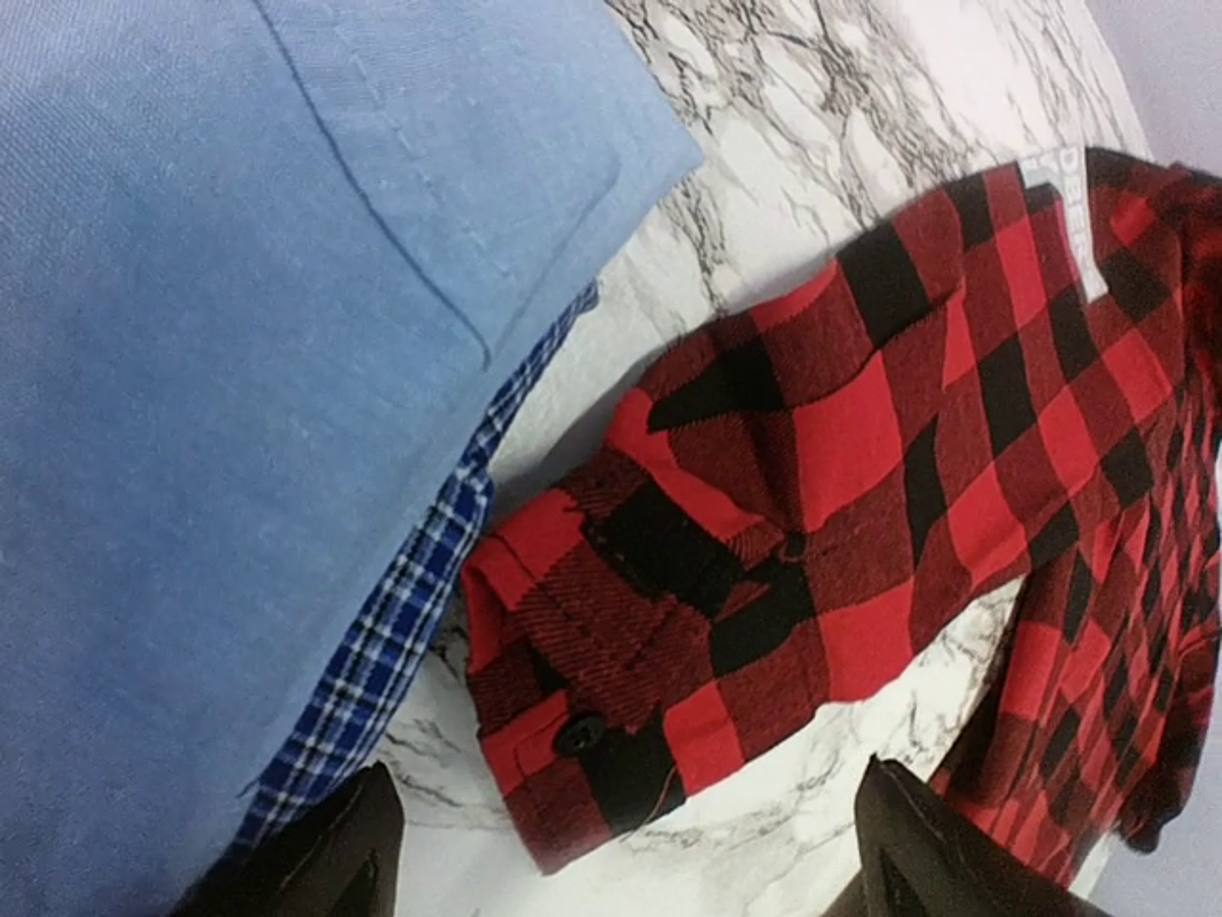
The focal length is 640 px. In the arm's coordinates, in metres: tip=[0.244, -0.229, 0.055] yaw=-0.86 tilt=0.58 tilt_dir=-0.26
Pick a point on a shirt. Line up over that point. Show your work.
Shirt: at (930, 428)
Spot straight below the gripper: (544, 715)
Offset right in the image ≈ 0.131 m
Offset up in the image ≈ 0.053 m
Image right, in the arm's axes = (cos(yaw), sin(yaw)) = (cos(-0.86), sin(-0.86)) = (0.652, -0.758)
Image up, in the arm's axes = (-sin(yaw), cos(yaw)) = (0.758, 0.652)
Move = offset right · image right + offset up · image up = 0.131 · (0.652, -0.758) + 0.053 · (0.758, 0.652) = (0.126, -0.065) m
Goal = tip + move = (0.244, -0.229) + (0.126, -0.065) = (0.370, -0.294) m
Length of the move = √(0.126² + (-0.065)²) = 0.142 m
Lined up already (within 0.02 m)? 0.142 ≥ 0.02, so no
